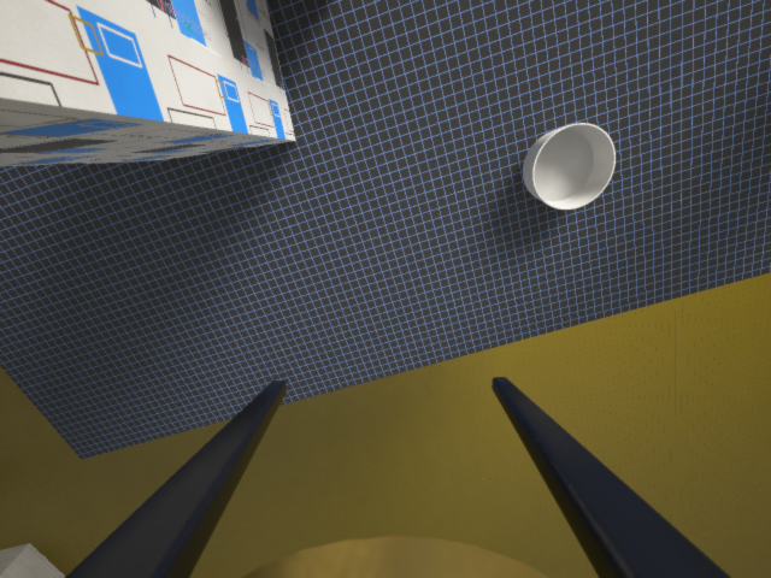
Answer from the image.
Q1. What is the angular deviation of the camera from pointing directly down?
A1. ~22°

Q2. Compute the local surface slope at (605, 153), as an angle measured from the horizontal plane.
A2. ~85°

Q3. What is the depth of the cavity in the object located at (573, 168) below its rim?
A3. ~24 millimeters

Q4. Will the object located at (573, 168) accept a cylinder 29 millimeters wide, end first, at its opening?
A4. Yes

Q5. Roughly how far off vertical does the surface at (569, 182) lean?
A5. ~90°

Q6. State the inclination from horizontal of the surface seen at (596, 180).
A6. ~84°

